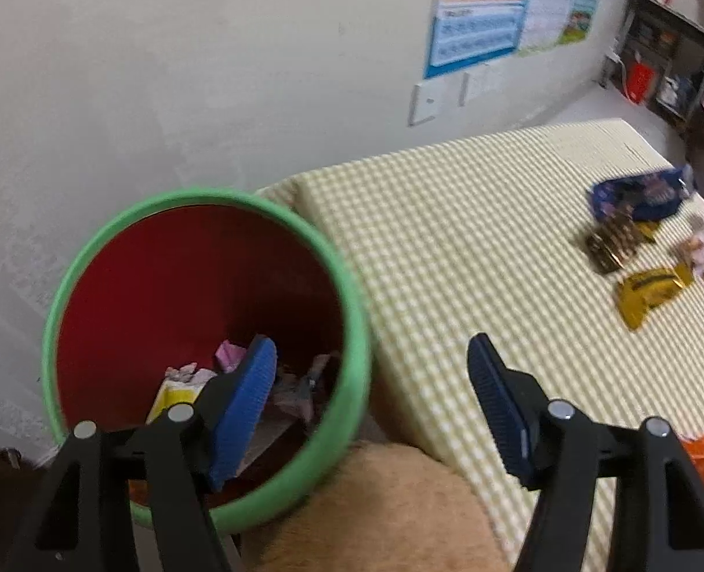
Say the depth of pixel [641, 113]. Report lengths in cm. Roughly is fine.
Roughly 147 cm
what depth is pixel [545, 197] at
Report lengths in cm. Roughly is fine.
Roughly 31 cm
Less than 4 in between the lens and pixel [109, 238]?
No
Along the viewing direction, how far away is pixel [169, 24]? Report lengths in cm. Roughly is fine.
Roughly 24 cm
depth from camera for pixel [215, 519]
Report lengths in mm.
Roughly 140 mm
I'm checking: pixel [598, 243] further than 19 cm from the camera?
Yes
